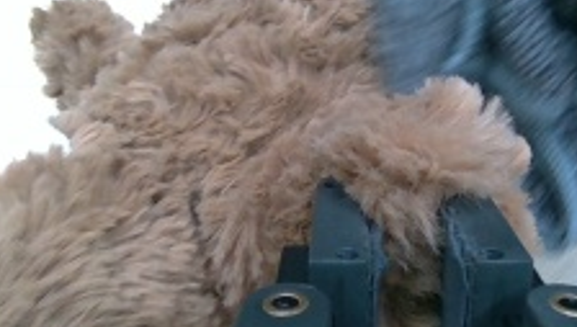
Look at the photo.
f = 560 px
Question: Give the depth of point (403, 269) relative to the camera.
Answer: around 9.2 cm

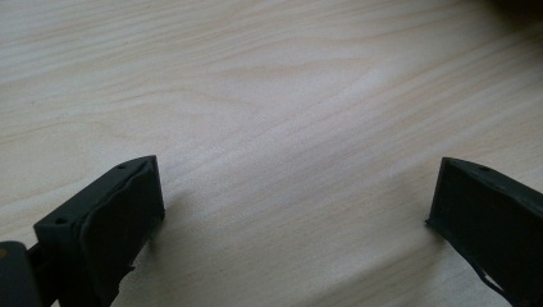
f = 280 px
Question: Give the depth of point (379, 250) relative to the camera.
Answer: around 9.2 cm

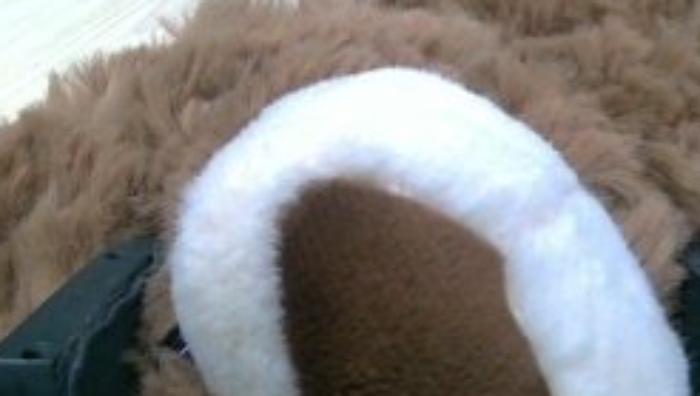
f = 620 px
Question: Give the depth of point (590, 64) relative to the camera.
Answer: around 10.8 cm

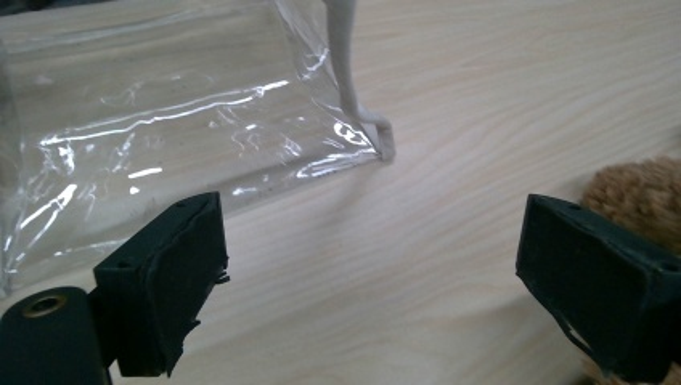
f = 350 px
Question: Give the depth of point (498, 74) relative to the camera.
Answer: around 30.9 cm

